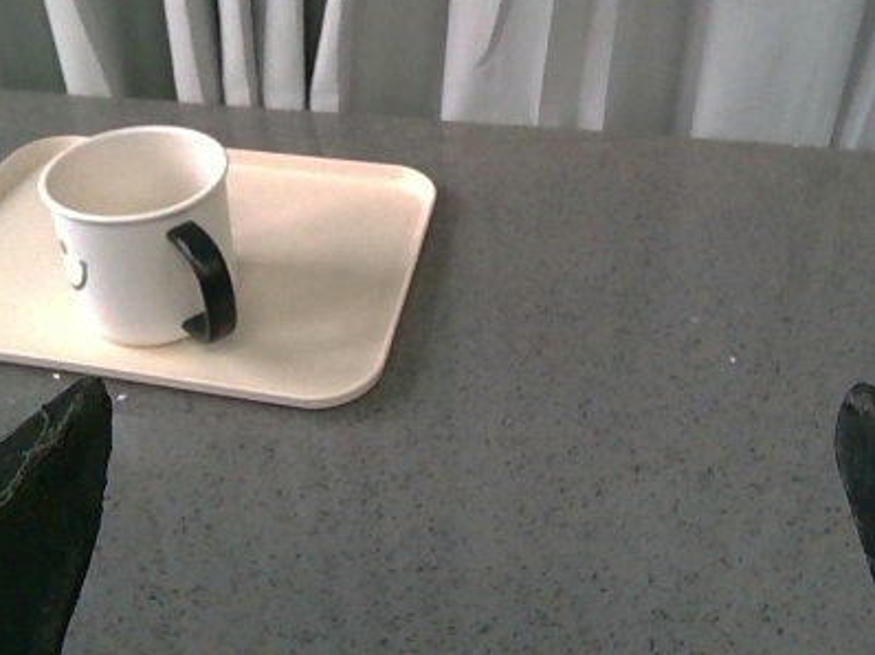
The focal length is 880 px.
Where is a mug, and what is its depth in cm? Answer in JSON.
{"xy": [133, 229], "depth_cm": 41.8}
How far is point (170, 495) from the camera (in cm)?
38.4
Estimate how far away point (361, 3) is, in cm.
65.4
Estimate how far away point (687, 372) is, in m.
0.449
